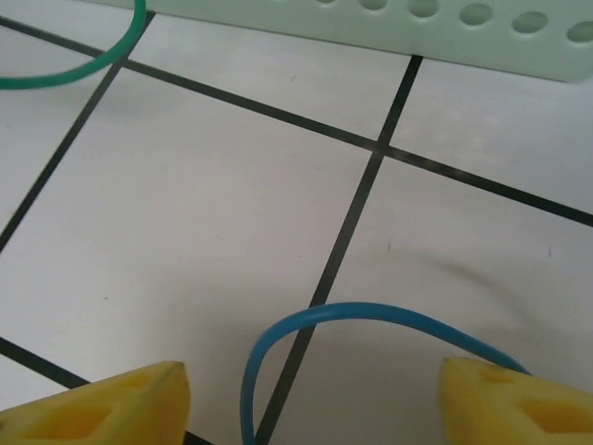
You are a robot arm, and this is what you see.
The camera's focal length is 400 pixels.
Q1. closer to camera: the spot at [526, 393] or the spot at [540, 104]?
A1. The spot at [526, 393]

Q2. How far is the spot at [547, 416] from me, looking through this camera, in inches? A rough figure will do.
A2. 3 inches

Q3. does the spot at [42, 137] sit further than 10 inches away from the lens
A3. Nope

Q4. What's the range from the camera to the spot at [421, 173], in inches? A rough figure will do.
A4. 5 inches

Q5. I'd like to know the distance between the spot at [540, 104] and the spot at [42, 137]. Report lengths in inches. A rough figure will do.
A5. 7 inches

Q6. Depth reading at the spot at [25, 182], in inches? A rough figure will do.
A6. 5 inches

Q7. Could you estimate how far the spot at [5, 262] is from the camera, in inches? A rough figure will do.
A7. 5 inches

